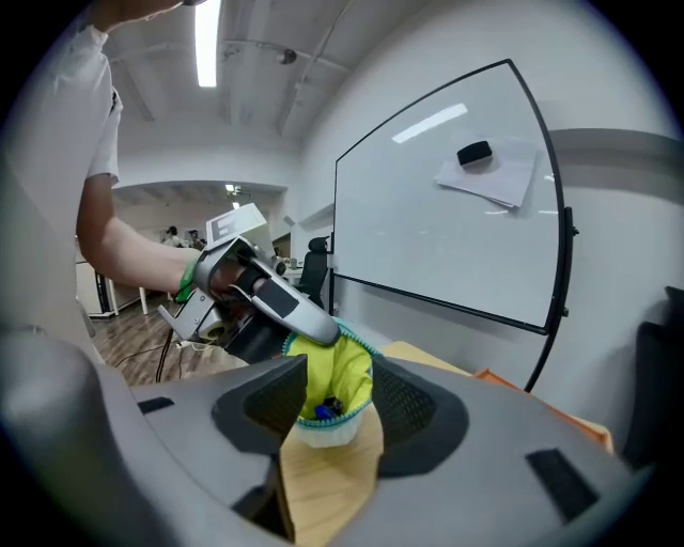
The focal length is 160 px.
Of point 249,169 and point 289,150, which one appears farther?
point 289,150

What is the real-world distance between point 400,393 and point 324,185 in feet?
6.20

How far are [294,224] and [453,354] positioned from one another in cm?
270.1

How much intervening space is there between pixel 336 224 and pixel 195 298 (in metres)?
1.08

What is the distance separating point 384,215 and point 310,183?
5.595ft

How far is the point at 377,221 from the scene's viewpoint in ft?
2.50

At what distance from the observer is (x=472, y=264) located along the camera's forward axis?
0.42 metres

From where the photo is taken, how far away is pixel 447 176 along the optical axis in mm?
442

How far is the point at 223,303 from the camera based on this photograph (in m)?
0.14

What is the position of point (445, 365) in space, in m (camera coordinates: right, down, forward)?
(0.262, 0.224, 0.339)

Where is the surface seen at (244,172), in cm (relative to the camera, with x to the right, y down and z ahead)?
(-151.6, -163.4, 201.0)

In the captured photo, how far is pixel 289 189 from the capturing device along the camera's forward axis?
242.7 centimetres

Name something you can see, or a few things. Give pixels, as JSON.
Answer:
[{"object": "pencil pouch", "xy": [331, 384]}, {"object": "blue pen", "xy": [323, 408]}]

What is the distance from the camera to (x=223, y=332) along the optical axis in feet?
0.44

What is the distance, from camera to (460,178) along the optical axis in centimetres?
40.6

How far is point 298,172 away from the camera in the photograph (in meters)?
2.45

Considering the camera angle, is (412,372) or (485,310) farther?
(485,310)

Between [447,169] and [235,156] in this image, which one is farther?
[235,156]
